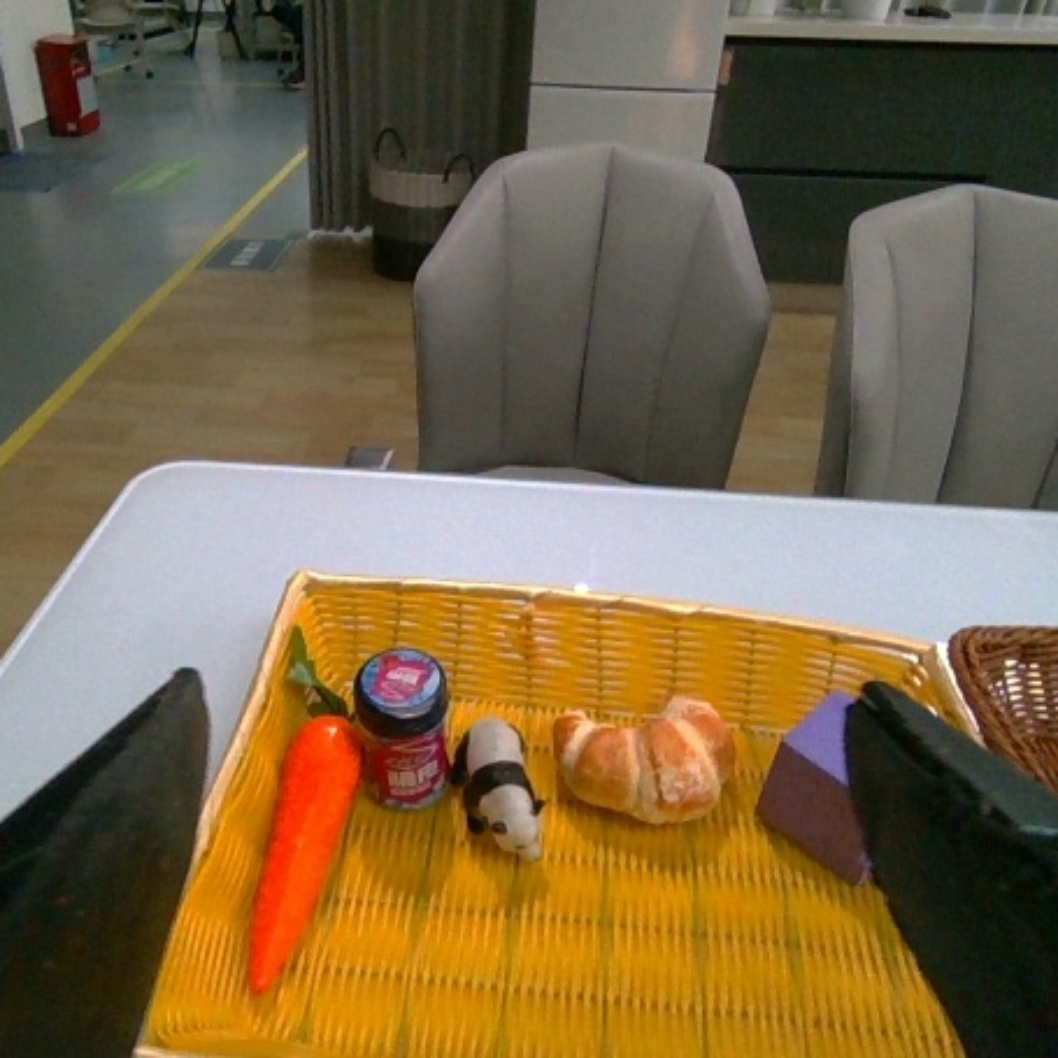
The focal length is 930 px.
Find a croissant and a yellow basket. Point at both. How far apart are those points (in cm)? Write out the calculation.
Croissant: at (663, 768), depth ≈ 46.2 cm
Yellow basket: at (649, 940), depth ≈ 43.3 cm
Gap in the image plane ≈ 7.4 cm
Depth gap = 46.2 − 43.3 = 2.9 cm
Total distance = √(gap in the image plane² + depth gap²) = √(7.4² + 2.9²) = 7.9 cm
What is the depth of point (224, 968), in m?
0.399
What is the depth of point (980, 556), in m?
0.739
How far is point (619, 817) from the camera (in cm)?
49.3
